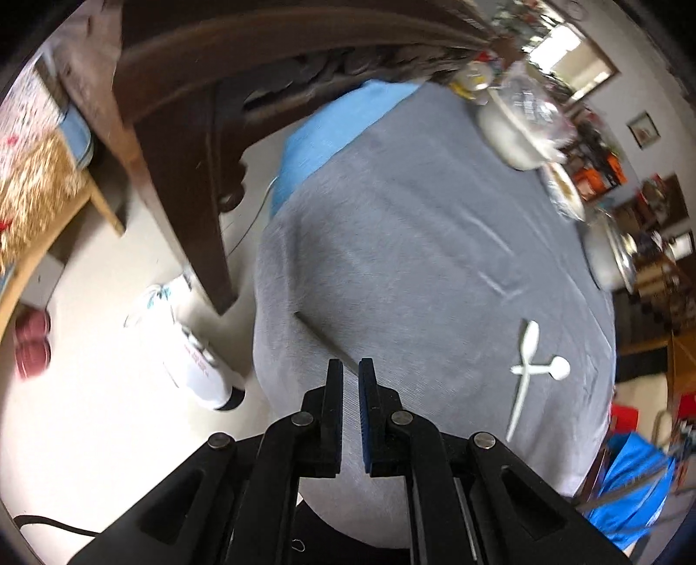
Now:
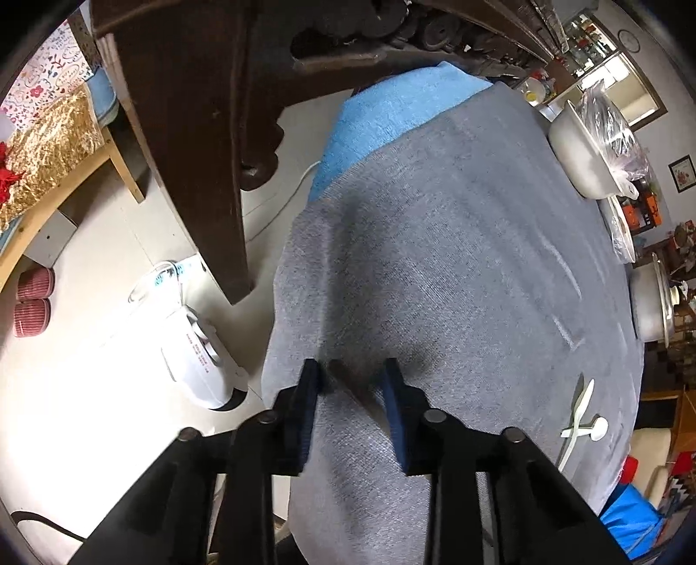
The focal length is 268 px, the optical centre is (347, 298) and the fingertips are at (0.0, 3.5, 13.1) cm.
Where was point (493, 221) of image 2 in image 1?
[411, 206]
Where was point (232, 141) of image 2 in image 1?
[211, 181]
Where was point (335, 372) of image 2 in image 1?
[299, 318]
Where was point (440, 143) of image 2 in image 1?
[362, 157]
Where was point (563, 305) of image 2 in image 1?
[491, 263]
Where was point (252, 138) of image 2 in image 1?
[225, 175]
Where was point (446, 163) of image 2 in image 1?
[368, 171]
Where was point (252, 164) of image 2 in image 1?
[226, 193]
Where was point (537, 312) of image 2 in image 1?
[461, 270]
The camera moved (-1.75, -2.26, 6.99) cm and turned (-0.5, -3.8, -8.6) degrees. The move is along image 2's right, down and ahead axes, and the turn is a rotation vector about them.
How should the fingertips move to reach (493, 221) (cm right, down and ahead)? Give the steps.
Match in image 1: (411, 206)
Lens distortion: too large to triangulate
Estimated depth: about 17.3 cm
Right of the camera: about 10.9 cm
Down from the camera: about -5.8 cm
From the fingertips = (right, down, depth) - fingertips = (10.9, -5.8, 17.3) - (0.0, 3.5, 13.1) = (10.9, -9.3, 4.2) cm
Is that point where the fingertips would close? no
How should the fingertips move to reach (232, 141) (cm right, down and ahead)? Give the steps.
Match in image 1: (211, 181)
Lens distortion: large, but it mostly cancels out here
Without the rotation = (211, 181) rotated by (0.5, 3.8, 8.6) degrees = (251, 164)
Parallax in y = 164 - 141 = 23 px
Pixels from centre = 164 - 298 = -134 px
Depth = (focal length * move down - pixels from centre * move ahead) / parallax = (268 * (-2.26) - (-134) * 6.99) / 23 = (-605.68 - (-936.66)) / 23 = 330.98 / 23 = 14.4 cm
Right of the camera: about -7.7 cm
Down from the camera: about -10.5 cm
From the fingertips = (right, down, depth) - fingertips = (-7.7, -10.5, 14.4) - (0.0, 3.5, 13.1) = (-7.7, -14.0, 1.3) cm
Is that point where the fingertips would close? no
